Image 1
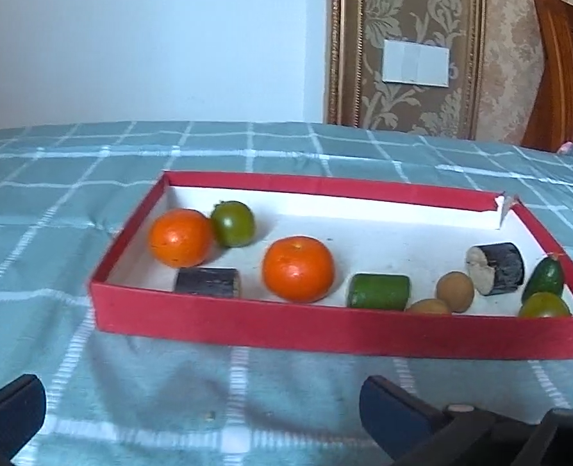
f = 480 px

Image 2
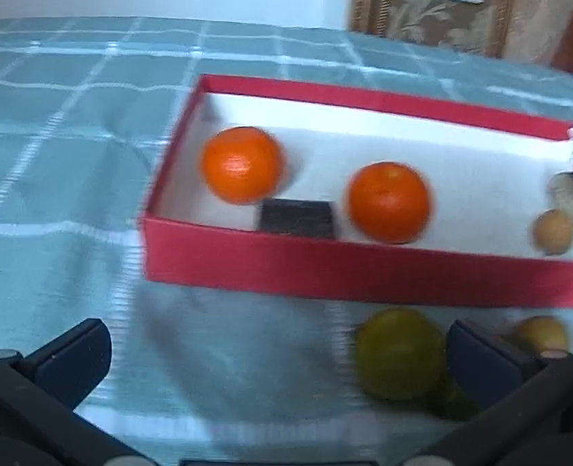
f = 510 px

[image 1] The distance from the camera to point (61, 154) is 55.8 cm.
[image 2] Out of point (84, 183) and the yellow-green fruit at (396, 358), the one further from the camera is point (84, 183).
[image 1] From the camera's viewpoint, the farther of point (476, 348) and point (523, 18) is point (523, 18).
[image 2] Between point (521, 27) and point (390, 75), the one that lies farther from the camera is point (521, 27).
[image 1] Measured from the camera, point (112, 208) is 41.1 cm away.
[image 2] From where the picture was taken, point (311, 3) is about 90.7 cm away.
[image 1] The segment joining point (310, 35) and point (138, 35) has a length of 35.3 cm.
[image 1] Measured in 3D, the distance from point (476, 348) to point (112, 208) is 32.2 cm.
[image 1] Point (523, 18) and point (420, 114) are 47.3 cm apart.
